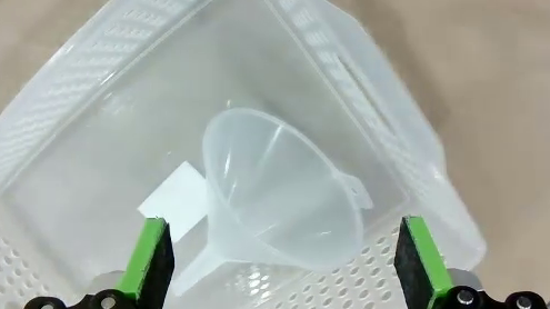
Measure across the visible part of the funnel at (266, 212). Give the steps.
True span ~ 10.7 cm
Edge pixels: (208, 200), (362, 232)
Span in the image = sqrt((362 - 208)**2 + (232 - 200)**2) = 157 px
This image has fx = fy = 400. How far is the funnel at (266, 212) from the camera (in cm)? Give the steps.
Depth = focal length * true span / span in the image = 400 * 10.7 / 157 = 27.3 cm
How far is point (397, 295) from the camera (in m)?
0.207
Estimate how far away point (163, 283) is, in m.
0.117
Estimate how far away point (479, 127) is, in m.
0.255
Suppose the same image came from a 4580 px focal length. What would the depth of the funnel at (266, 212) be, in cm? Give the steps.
Depth = focal length * true span / span in the image = 4580 * 10.7 / 157 = 312.1 cm
